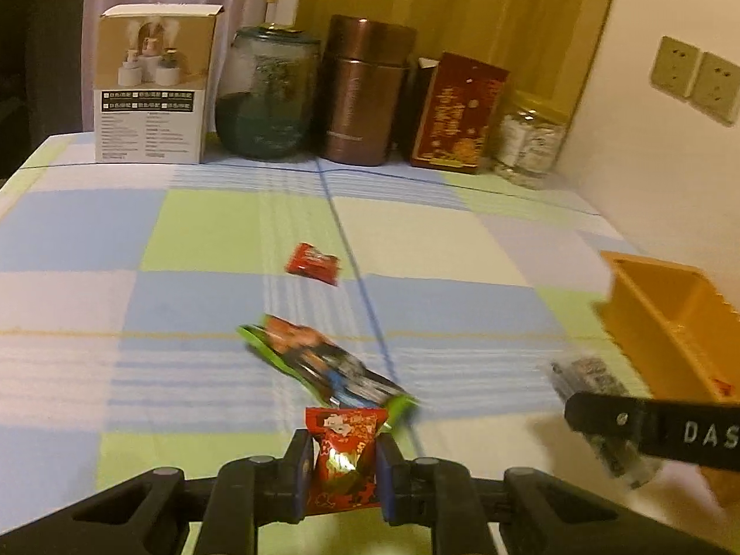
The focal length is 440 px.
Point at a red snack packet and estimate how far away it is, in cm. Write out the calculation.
Position in the image: (306, 261)
Opposite edges: (291, 256), (337, 269)
Size in the image = sqrt((337 - 291)^2 + (269 - 256)^2) = 48 px
Physical size ≈ 3.9 cm
Distance from the camera = focal length * physical size / size in the image = 440 * 3.9 / 48 = 35.8 cm
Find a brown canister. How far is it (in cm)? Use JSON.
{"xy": [365, 53], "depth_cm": 44.3}
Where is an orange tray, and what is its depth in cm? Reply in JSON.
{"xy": [709, 354], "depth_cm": 36.7}
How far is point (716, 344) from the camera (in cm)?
36.0
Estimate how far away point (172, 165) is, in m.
0.452
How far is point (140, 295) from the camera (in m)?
0.289
